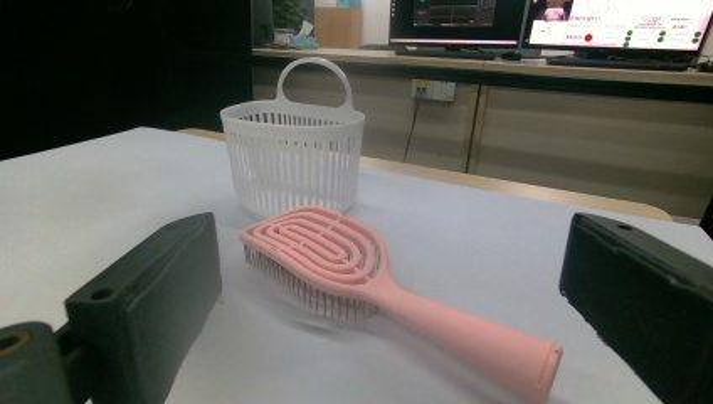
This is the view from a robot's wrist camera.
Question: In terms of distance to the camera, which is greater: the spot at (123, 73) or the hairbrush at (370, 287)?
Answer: The spot at (123, 73) is the more distant one.

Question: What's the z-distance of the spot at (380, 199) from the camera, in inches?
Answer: Roughly 16 inches.

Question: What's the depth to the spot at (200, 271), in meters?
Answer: Approximately 0.08 meters.

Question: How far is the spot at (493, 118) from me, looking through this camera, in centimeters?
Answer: I'd estimate 142 centimeters.

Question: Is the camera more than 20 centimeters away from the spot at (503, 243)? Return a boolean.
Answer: true

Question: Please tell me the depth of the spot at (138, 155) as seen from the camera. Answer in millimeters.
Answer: 510 millimeters from the camera.

